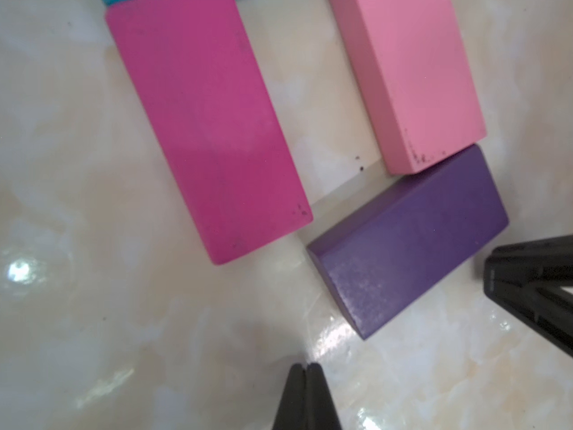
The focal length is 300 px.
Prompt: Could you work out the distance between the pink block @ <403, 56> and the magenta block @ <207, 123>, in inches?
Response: 2.2 in

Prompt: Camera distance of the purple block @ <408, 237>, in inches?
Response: It's about 3.4 in away.

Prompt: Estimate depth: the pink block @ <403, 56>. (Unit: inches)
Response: About 3.2 in.

